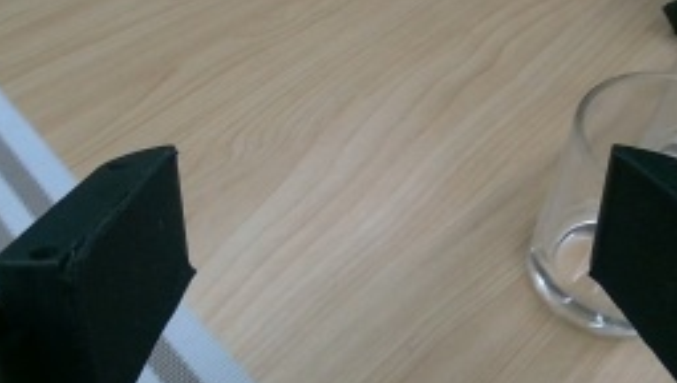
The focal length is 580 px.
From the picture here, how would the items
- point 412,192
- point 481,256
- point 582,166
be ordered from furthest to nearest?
point 412,192 > point 481,256 > point 582,166

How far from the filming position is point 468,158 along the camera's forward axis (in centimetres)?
29.9

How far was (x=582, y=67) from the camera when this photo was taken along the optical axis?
0.347 meters

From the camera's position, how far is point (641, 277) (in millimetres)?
91

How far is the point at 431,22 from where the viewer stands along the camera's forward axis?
0.375 meters

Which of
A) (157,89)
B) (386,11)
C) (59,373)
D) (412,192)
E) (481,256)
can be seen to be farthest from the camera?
(386,11)

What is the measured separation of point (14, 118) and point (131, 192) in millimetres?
277

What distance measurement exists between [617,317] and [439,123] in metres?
0.140

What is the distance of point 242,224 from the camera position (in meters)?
0.272

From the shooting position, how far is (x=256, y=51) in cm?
35.6

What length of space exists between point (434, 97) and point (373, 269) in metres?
0.122

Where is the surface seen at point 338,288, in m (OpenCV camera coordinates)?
(0.000, 0.042, 0.250)

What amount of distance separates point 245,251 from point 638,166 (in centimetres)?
19.6

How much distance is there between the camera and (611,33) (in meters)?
0.371

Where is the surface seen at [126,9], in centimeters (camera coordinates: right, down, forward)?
(-14.0, -12.0, 38.4)

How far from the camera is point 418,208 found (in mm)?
278

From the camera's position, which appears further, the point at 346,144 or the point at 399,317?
the point at 346,144

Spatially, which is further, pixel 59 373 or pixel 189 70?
pixel 189 70

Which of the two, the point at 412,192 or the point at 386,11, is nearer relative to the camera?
the point at 412,192

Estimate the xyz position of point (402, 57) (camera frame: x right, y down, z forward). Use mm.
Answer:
(39, -82, 352)

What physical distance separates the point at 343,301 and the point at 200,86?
0.532 feet

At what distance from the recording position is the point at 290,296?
24.8cm

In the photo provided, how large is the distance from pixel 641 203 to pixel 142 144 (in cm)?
26.4
